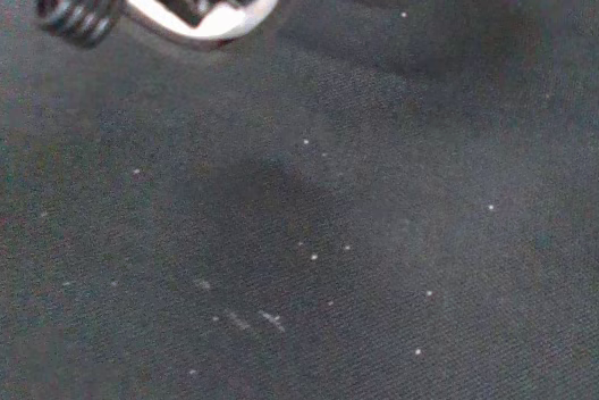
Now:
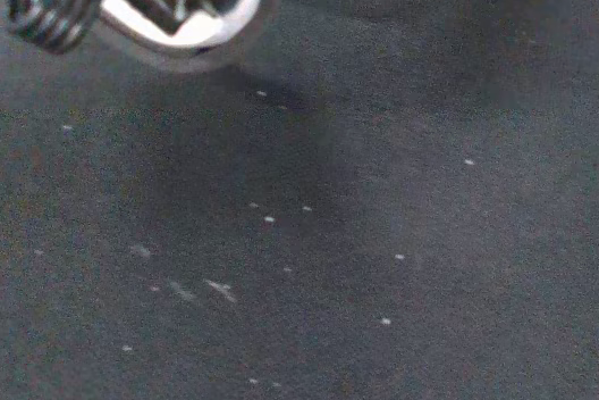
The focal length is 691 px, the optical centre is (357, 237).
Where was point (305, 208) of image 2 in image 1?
[345, 247]
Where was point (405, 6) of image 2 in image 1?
[434, 63]
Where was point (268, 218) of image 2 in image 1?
[312, 256]
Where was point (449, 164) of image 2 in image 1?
[474, 209]
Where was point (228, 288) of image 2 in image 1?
[279, 319]
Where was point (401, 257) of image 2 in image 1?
[430, 294]
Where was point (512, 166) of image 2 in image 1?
[530, 212]
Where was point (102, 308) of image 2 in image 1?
[169, 336]
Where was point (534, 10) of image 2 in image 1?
[551, 69]
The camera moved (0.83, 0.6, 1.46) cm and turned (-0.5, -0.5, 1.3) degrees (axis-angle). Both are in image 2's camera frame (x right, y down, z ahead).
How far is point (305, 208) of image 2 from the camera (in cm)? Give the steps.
In image 1: (345, 247)
Lens distortion: small
Corrected for the turn = (345, 247) rotated by (0.5, 0.5, -1.3) degrees = (351, 241)
Shift in x = 351 − 305 = 46 px
Pixels from centre = 351 − 357 = -6 px
Depth = (focal length × move right − pixels from centre × move ahead) / shift = (691 × 0.83 − (-6) × 1.46) / 46 = (573.53 − (-8.76)) / 46 = 582.29 / 46 = 12.7 cm
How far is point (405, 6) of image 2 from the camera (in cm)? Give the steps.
In image 1: (434, 63)
Lens distortion: small
Corrected for the turn = (434, 63) rotated by (0.5, 0.5, -1.3) degrees = (436, 55)
Shift in y = 55 − 6 = 49 px
Pixels from centre = 55 − 237 = -182 px
Depth = (focal length × move down − pixels from centre × move ahead) / shift = (691 × 0.6 − (-182) × 1.46) / 49 = (414.6 − (-265.72)) / 49 = 680.32 / 49 = 13.9 cm
